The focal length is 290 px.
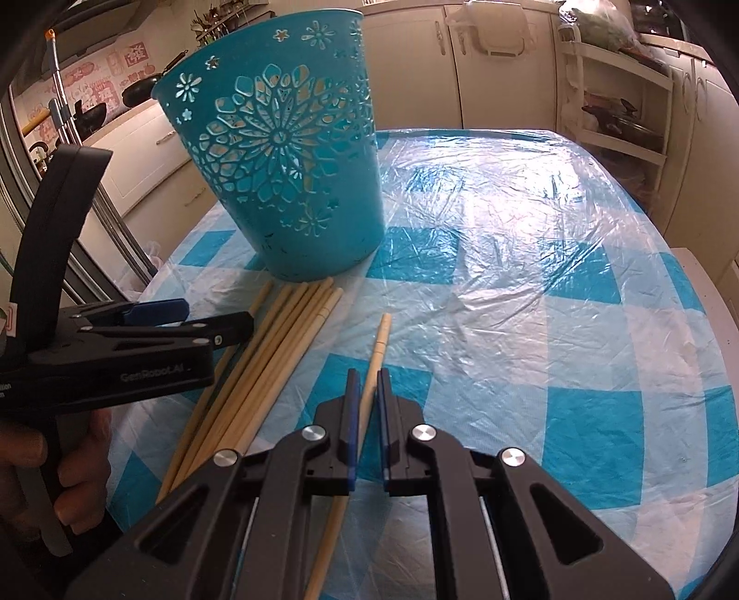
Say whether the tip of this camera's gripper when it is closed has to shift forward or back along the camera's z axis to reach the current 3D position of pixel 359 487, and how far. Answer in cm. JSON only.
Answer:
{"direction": "back", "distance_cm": 3.0}

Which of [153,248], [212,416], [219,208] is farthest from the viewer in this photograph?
[153,248]

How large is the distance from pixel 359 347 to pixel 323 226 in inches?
2.81

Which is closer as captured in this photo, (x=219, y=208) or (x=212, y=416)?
(x=212, y=416)

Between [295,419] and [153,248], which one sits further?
[153,248]

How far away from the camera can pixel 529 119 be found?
2.388 feet

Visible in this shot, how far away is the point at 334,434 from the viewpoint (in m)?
0.08

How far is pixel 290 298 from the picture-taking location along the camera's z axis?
183mm

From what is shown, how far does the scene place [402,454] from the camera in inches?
2.94

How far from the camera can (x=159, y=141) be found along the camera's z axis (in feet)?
2.45

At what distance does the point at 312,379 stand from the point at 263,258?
0.303ft

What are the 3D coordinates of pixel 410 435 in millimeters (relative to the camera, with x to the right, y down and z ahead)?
(12, 38, 78)

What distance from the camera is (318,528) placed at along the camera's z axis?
0.09 m

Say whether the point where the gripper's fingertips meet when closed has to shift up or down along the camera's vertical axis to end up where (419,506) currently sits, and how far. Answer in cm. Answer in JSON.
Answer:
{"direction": "down", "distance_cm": 3.9}

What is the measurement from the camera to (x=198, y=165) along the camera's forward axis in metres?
0.12

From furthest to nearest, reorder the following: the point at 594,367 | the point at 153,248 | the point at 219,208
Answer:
the point at 153,248, the point at 219,208, the point at 594,367

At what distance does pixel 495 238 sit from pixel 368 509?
17.6 cm

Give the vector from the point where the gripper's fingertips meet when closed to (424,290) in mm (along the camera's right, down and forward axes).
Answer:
(30, -47, 32)

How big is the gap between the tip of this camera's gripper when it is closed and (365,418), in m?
0.02

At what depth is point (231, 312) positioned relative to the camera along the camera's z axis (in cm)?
18.7

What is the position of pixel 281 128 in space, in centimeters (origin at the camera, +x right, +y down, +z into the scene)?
(-4.0, -8.3, 10.6)

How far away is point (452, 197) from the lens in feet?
0.72

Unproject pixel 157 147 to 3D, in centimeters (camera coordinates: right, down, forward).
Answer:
(-84.9, -64.9, 75.4)

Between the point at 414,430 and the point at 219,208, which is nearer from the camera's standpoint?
the point at 414,430

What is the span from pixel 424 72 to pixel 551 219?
0.96 meters

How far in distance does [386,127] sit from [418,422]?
1178 millimetres

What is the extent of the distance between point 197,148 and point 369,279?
0.422ft
